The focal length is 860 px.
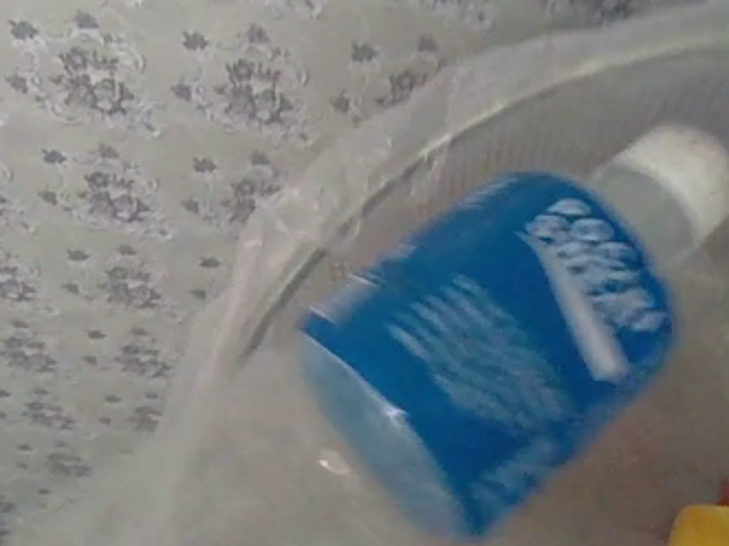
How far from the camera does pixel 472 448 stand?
0.188 m

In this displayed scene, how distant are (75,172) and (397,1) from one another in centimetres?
20.9

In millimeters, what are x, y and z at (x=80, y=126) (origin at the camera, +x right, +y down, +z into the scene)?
(-158, -82, 460)

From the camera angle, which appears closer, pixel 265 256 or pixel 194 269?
pixel 265 256

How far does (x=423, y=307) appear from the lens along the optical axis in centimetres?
19.7

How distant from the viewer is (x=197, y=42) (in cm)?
42.7

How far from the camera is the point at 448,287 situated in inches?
7.85

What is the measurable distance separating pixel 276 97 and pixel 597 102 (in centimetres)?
25.4

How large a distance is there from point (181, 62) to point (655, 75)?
27.6 cm

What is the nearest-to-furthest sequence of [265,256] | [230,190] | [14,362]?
[265,256]
[230,190]
[14,362]

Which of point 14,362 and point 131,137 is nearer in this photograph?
point 131,137

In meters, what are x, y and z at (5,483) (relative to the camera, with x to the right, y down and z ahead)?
(-0.333, 0.196, 0.769)

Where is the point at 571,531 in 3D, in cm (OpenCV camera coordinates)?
(6.0, 7.6, 26.8)

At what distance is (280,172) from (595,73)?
0.292 metres

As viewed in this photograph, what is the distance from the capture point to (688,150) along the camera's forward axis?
0.755ft

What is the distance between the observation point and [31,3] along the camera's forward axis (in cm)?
39.8

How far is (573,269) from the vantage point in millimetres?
202

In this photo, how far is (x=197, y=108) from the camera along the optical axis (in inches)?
18.13

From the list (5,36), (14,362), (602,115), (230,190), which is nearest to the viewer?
(602,115)

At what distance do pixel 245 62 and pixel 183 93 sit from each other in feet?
0.127

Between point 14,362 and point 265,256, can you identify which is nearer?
point 265,256

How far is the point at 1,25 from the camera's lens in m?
0.404

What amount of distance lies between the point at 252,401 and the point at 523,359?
0.098 meters
